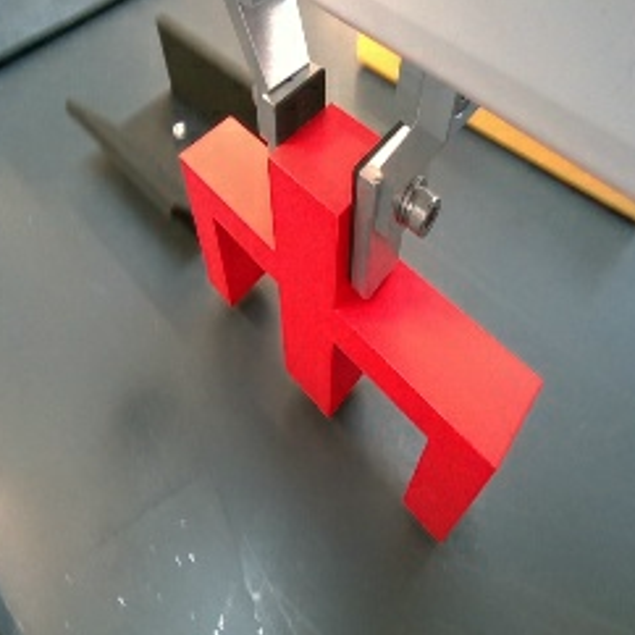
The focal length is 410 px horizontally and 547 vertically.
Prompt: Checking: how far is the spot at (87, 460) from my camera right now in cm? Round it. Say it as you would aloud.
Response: Twenty centimetres.

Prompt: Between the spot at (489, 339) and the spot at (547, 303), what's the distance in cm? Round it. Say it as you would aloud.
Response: Twelve centimetres.

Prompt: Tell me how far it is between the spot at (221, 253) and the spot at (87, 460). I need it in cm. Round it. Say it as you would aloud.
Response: Ten centimetres.

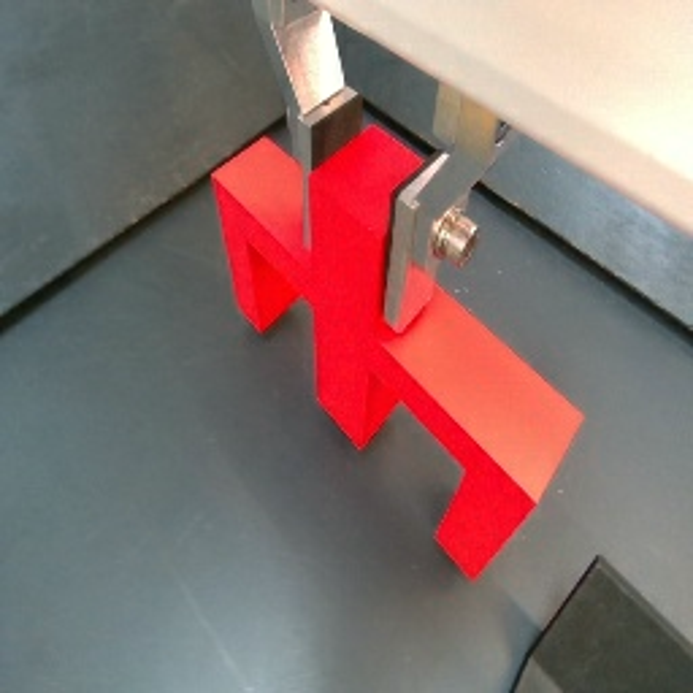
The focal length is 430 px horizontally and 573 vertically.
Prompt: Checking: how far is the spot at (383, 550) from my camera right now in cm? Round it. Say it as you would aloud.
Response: Nineteen centimetres.

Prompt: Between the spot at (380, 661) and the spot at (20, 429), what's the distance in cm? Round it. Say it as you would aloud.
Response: Nineteen centimetres.

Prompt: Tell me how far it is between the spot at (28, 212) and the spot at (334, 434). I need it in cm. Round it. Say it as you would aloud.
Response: Nineteen centimetres.

